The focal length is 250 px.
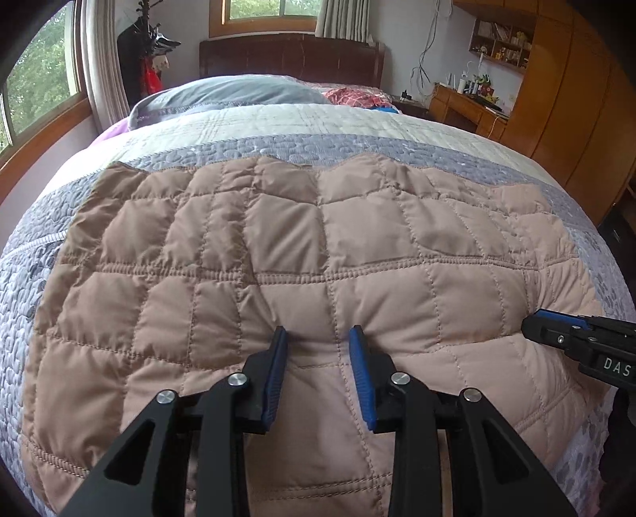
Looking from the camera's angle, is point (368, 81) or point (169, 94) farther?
point (368, 81)

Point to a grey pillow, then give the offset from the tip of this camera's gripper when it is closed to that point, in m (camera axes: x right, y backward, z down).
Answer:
(239, 94), offset (-0.242, -0.451, -0.579)

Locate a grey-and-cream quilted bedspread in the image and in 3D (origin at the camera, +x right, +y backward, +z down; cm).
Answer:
(278,147), at (-4.9, -27.6, -15.4)

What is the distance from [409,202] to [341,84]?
240.1 cm

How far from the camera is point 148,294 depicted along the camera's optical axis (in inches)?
4.24

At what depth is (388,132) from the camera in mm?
360

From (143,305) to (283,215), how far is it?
98mm

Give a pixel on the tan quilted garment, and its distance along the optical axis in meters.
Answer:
[302,255], 0.134 meters

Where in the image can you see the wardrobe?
(576, 100)

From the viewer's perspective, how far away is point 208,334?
0.103m

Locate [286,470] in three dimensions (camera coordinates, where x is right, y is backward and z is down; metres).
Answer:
(-0.013, -0.075, 0.082)

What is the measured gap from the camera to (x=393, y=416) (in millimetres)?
64

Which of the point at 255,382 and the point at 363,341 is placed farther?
the point at 363,341

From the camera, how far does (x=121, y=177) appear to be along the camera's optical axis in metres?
0.146

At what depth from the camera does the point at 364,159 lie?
7.48 inches

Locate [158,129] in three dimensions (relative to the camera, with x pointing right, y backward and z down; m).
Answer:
(-0.321, -0.352, -0.283)

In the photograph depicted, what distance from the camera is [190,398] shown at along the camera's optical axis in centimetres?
7.0

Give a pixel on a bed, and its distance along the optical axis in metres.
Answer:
(358,119), 0.384 metres

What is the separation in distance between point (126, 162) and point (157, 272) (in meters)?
0.300

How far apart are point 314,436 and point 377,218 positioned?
125mm

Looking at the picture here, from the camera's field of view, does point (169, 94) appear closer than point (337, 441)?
No

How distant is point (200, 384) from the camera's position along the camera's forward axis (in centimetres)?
9.2
